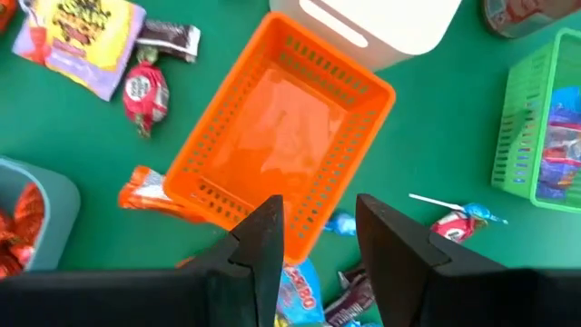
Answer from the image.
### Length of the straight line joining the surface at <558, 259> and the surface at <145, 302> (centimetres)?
42.1

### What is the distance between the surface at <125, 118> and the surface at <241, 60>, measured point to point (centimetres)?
11.8

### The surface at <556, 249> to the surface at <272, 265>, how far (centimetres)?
37.6

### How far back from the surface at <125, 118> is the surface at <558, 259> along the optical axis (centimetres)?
6.4

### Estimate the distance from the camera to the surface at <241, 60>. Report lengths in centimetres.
20.6

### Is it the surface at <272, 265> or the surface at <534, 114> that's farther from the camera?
surface at <534, 114>

